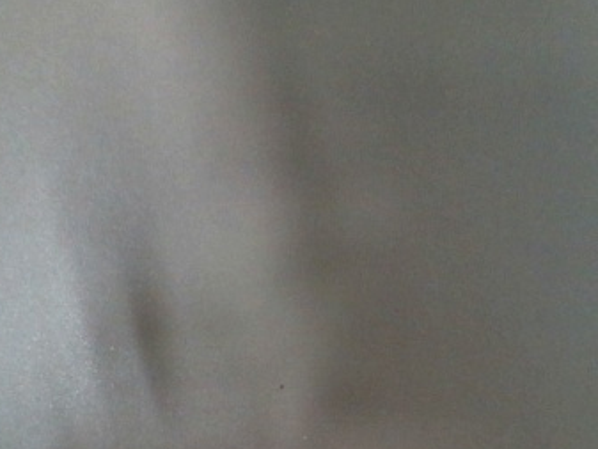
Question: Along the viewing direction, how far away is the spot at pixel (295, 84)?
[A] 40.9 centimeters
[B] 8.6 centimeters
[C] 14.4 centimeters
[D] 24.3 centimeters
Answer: D

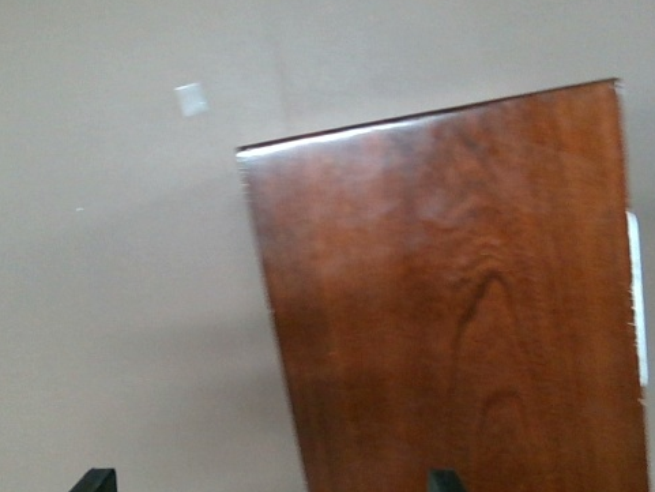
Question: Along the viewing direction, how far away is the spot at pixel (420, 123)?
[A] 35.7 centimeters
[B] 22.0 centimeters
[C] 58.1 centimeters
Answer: A

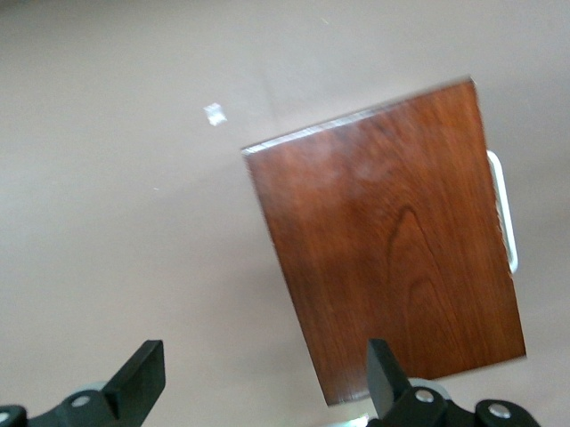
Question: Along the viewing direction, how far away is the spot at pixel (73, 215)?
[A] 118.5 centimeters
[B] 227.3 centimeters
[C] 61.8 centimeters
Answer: C

